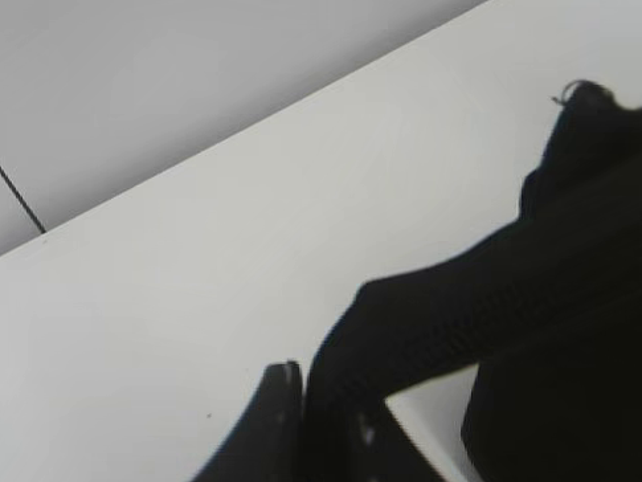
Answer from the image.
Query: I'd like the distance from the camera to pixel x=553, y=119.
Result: Maybe 42 cm.
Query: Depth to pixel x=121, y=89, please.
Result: Roughly 41 cm.
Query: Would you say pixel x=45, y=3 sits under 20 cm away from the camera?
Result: no
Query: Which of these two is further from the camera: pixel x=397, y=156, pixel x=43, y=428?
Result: That's pixel x=397, y=156.
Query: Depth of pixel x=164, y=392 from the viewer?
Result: The camera is 32 cm from pixel x=164, y=392.
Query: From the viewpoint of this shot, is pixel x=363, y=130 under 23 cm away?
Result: no
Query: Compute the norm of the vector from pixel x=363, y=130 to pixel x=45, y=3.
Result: Best guess: 20 cm.
